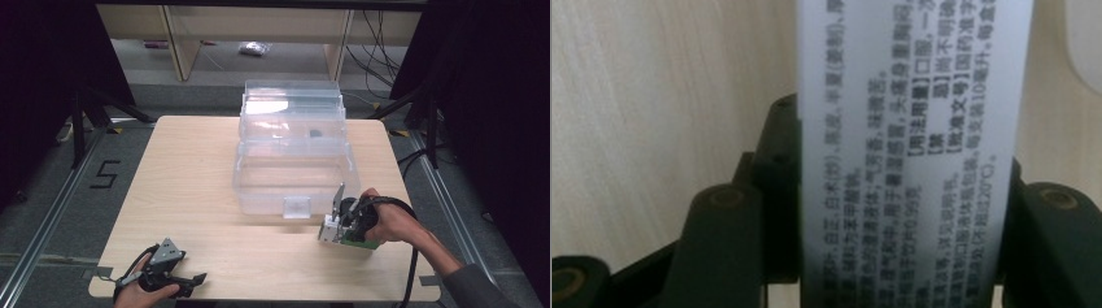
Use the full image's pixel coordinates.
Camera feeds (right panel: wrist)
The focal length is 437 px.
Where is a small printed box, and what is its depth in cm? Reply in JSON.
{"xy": [917, 81], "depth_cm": 5.7}
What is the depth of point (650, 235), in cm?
17.8
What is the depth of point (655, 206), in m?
0.17
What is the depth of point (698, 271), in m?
0.06
